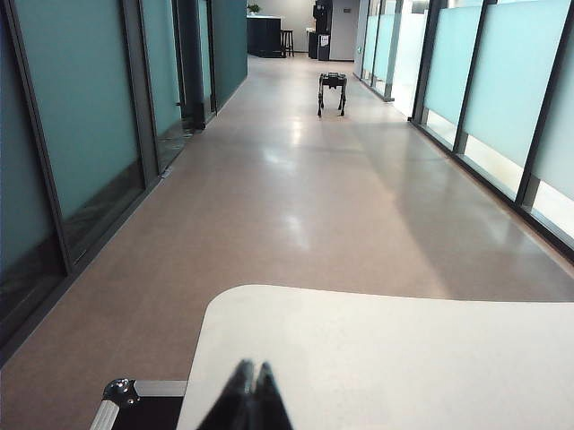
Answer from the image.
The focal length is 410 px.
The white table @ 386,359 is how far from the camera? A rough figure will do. 0.3 m or so.
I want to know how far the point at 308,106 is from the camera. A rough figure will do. 5.4 m.
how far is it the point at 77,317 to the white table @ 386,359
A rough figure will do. Best guess: 1.6 m.
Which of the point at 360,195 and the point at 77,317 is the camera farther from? My answer is the point at 360,195.
